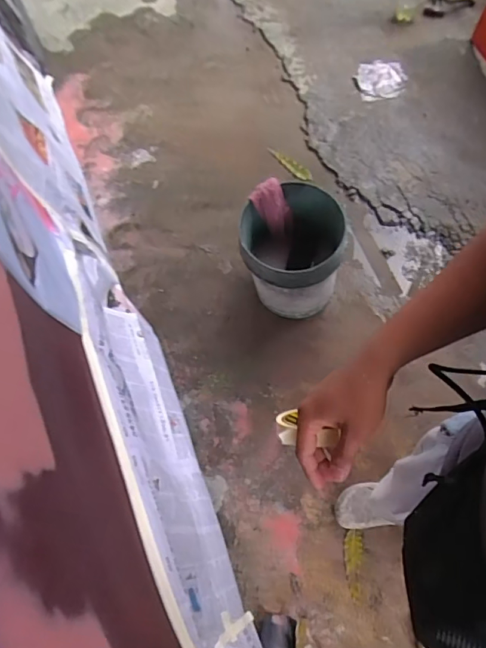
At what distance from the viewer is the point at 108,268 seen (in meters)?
1.230

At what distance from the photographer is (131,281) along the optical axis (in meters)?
1.738

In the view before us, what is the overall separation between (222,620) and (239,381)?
729 millimetres

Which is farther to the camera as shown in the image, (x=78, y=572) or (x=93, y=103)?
(x=93, y=103)

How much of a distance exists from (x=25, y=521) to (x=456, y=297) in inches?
16.88

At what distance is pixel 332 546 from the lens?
126.5 centimetres

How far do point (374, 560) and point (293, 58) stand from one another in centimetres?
205.0

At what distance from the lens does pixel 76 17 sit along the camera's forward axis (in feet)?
7.982

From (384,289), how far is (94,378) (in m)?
1.107

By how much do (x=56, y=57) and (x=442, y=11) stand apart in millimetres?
1809

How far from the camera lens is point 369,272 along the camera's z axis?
5.343ft

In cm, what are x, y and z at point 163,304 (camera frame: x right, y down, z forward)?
(-25.9, -5.9, 164.7)

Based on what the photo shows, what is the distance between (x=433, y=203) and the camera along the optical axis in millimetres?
1755

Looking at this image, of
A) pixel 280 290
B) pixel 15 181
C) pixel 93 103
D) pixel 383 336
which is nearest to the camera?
pixel 383 336

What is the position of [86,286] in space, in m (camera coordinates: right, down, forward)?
(-0.299, -0.069, 0.975)

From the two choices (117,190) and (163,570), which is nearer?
(163,570)

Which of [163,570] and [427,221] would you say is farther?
[427,221]

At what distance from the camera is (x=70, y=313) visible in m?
0.866

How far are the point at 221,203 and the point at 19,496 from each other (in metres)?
1.518

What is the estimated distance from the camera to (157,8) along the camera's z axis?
2349 mm

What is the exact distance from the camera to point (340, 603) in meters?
1.196

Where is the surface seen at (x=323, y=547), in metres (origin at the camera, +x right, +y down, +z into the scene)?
(0.232, 0.637, 1.269)

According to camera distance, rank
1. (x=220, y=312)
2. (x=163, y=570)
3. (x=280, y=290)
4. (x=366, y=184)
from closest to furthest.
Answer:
1. (x=163, y=570)
2. (x=280, y=290)
3. (x=220, y=312)
4. (x=366, y=184)
